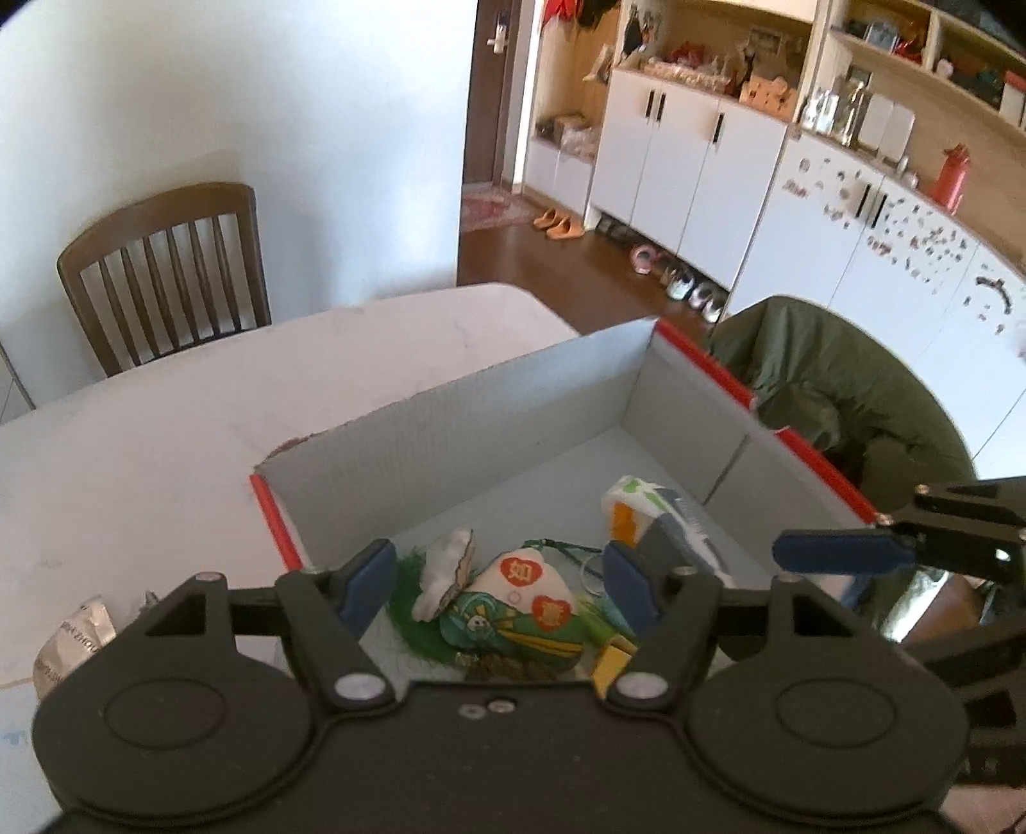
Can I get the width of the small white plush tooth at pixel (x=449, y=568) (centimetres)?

roughly 2.7 centimetres

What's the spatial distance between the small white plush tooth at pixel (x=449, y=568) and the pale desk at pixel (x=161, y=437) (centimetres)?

roughly 29.1 centimetres

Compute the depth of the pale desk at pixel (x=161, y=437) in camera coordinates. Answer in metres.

roughly 0.337 metres

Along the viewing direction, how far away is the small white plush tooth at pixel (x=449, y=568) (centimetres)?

roughly 24.8 centimetres

